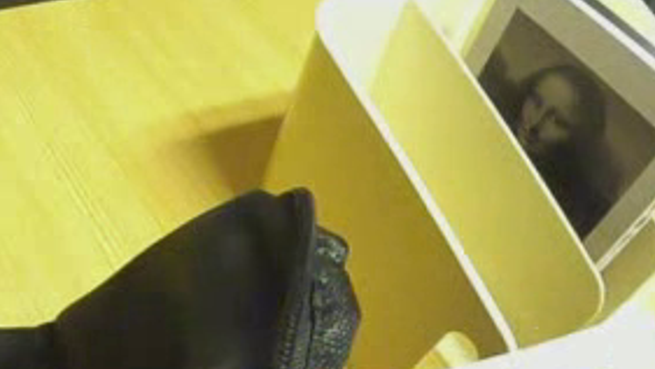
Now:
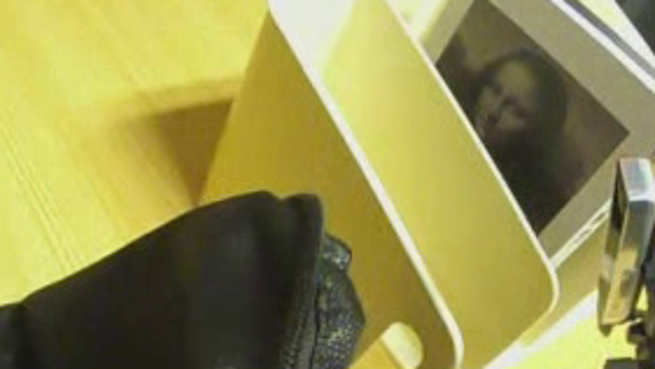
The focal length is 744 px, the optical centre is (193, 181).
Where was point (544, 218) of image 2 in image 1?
[588, 224]
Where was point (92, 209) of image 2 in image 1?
[148, 228]
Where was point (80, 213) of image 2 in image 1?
[137, 234]
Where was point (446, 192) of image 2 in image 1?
[493, 203]
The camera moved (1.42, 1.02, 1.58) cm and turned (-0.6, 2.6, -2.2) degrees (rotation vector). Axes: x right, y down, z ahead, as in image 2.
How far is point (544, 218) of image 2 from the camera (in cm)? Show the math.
Same point in image 1: (588, 224)
Lens distortion: too large to triangulate
Depth by eye ≈ 38.7 cm
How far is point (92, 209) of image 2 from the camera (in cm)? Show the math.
Same point in image 1: (148, 228)
Lens distortion: too large to triangulate
Depth by eye ≈ 50.1 cm
